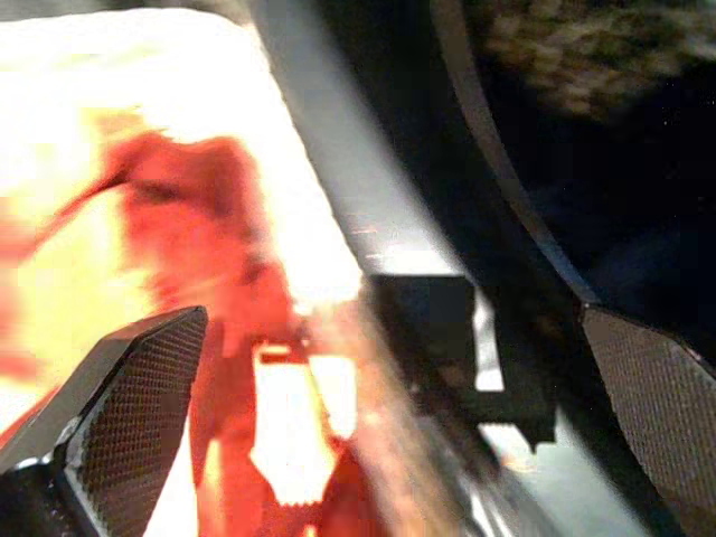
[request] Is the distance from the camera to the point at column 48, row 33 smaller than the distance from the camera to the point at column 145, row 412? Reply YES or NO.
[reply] NO
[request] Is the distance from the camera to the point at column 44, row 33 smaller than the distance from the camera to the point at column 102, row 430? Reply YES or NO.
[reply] NO
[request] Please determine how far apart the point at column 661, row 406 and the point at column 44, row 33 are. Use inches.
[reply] about 9 inches
